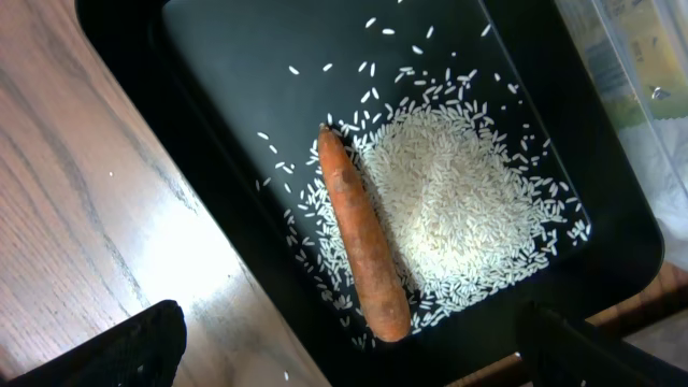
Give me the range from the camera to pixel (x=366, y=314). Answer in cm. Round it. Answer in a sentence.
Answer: The distance from the camera to pixel (x=366, y=314) is 21 cm.
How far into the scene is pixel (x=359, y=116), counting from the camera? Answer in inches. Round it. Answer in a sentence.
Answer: From the lens, pixel (x=359, y=116) is about 8 in away.
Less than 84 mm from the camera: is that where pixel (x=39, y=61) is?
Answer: no
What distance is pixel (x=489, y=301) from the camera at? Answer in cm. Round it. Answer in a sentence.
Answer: The estimated depth of pixel (x=489, y=301) from the camera is 22 cm.
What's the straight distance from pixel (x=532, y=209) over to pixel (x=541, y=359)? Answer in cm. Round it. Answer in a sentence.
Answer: The estimated distance from pixel (x=541, y=359) to pixel (x=532, y=209) is 15 cm.
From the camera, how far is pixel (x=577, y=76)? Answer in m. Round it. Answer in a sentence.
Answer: The depth of pixel (x=577, y=76) is 0.16 m.
